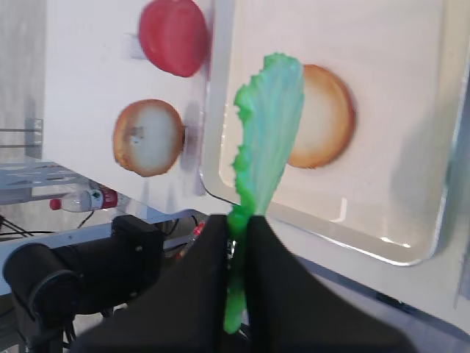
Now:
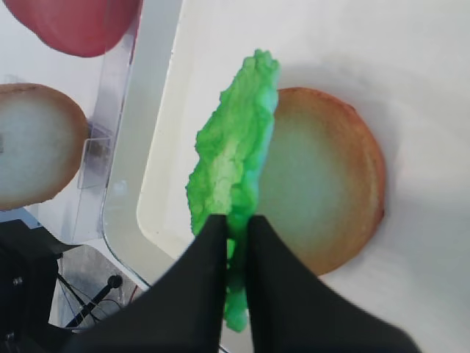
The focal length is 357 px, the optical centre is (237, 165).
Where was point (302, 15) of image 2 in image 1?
[300, 29]
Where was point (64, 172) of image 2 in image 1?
[172, 154]
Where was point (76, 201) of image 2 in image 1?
[175, 181]
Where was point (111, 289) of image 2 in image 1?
hidden
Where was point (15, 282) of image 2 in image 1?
[137, 249]
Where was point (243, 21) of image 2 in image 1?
[269, 40]
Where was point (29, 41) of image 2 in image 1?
[134, 89]
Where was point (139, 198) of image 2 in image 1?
[220, 162]
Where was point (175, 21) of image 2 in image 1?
[230, 51]
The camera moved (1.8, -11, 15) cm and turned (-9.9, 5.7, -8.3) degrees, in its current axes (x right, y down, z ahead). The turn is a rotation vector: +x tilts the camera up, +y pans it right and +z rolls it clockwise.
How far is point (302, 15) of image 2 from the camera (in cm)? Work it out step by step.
In image 1: (300, 29)
Lens distortion: small
Corrected for the turn = (300, 29) rotated by (9.9, -5.7, 8.3) degrees = (292, -35)
Parallax in y = -35 − 15 = -50 px
Pixels from centre = -35 − 165 = -200 px
Depth = (focal length × move down − pixels from centre × move ahead) ÷ parallax = (357 × (-11) − (-200) × 15) ÷ (-50) = (-3927 − (-3000)) ÷ (-50) = -927 ÷ (-50) = 18.5 cm
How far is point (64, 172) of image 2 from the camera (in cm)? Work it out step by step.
In image 1: (172, 154)
Lens distortion: small
Corrected for the turn = (172, 154) rotated by (9.9, -5.7, 8.3) degrees = (140, 78)
Parallax in y = 78 − 172 = -94 px
Pixels from centre = 78 − 165 = -87 px
Depth = (focal length × move down − pixels from centre × move ahead) ÷ parallax = (357 × (-11) − (-87) × 15) ÷ (-94) = (-3927 − (-1305)) ÷ (-94) = -2622 ÷ (-94) = 27.9 cm
